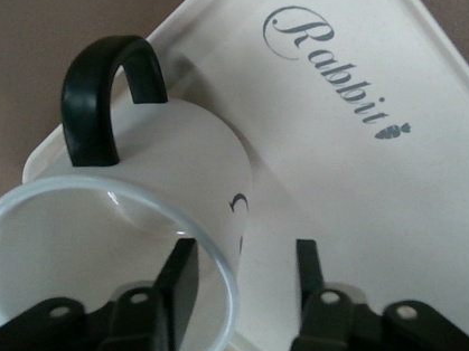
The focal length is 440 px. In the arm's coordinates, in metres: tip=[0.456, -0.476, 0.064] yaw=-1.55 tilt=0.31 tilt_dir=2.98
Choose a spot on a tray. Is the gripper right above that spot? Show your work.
Tray: pixel (388, 160)
Going straight down, the gripper lands at: (245, 279)
Error right in the image ≈ 0.066 m
Error up in the image ≈ 0.016 m
Image right, in the arm's axes = (cos(yaw), sin(yaw)) = (cos(-1.55), sin(-1.55)) = (0.021, -1.000)
Image up, in the arm's axes = (-sin(yaw), cos(yaw)) = (1.000, 0.021)
Move = error right · image right + error up · image up = 0.066 · (0.021, -1.000) + 0.016 · (1.000, 0.021) = (0.017, -0.066) m
New position = tip + move = (0.456, -0.476) + (0.017, -0.066) = (0.473, -0.542) m
Distance to move = √(0.017² + (-0.066)²) = 0.068 m
Lined up (within 0.02 m)? 0.068 ≥ 0.02, so no
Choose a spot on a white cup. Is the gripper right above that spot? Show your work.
White cup: pixel (93, 228)
Going straight down, the gripper lands at: (245, 279)
Error right in the image ≈ -0.076 m
Error up in the image ≈ -0.005 m (measured in the arm's xy plane; from this camera angle, the point appears above the landing spot)
Image right, in the arm's axes = (cos(yaw), sin(yaw)) = (cos(-1.55), sin(-1.55)) = (0.021, -1.000)
Image up, in the arm's axes = (-sin(yaw), cos(yaw)) = (1.000, 0.021)
Move = error right · image right + error up · image up = -0.076 · (0.021, -1.000) + (-0.005) · (1.000, 0.021) = (-0.007, 0.076) m
New position = tip + move = (0.456, -0.476) + (-0.007, 0.076) = (0.449, -0.400) m
Distance to move = √((-0.007)² + 0.076²) = 0.076 m
Lined up (within 0.02 m)? 0.076 ≥ 0.02, so no
